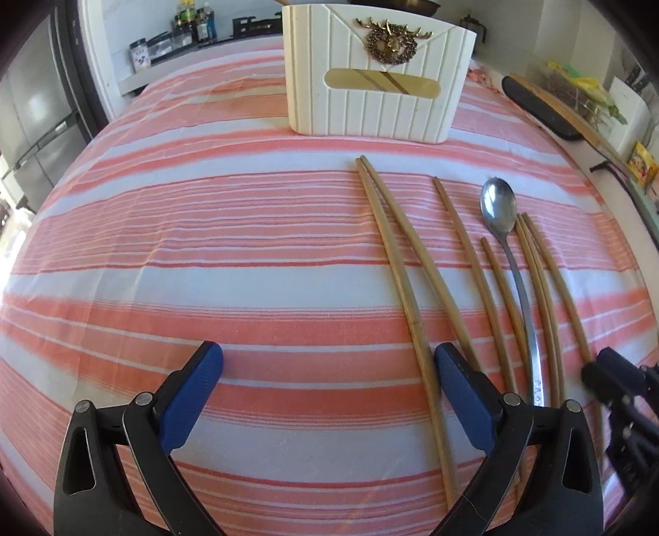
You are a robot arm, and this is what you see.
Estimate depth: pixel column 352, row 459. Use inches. About 3.3 in
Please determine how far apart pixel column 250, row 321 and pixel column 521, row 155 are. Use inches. About 13.1 in
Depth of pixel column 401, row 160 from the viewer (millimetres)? About 185 mm
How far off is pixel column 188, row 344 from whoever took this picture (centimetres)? About 11.0 cm
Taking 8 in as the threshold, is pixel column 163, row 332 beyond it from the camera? No
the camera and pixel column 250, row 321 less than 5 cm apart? No
